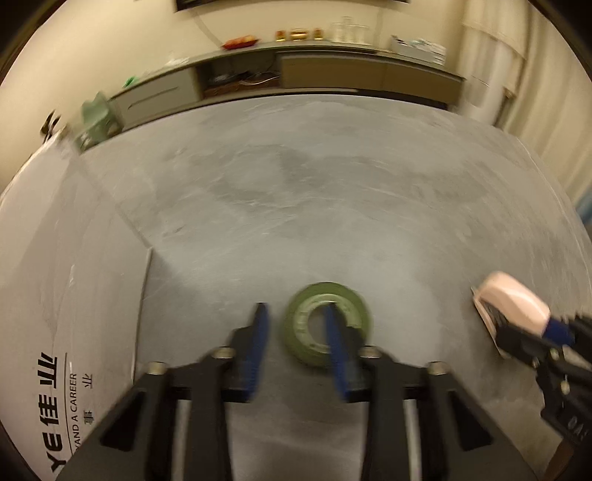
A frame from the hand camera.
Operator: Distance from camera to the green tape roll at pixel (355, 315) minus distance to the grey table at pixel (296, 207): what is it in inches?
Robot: -2.1 inches
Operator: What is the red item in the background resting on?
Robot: The cabinet at the back
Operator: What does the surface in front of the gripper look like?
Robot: It is a smooth grey tabletop with a cloudy, marble-like pattern.
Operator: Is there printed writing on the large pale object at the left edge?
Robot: Yes
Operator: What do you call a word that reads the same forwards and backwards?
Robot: A palindrome
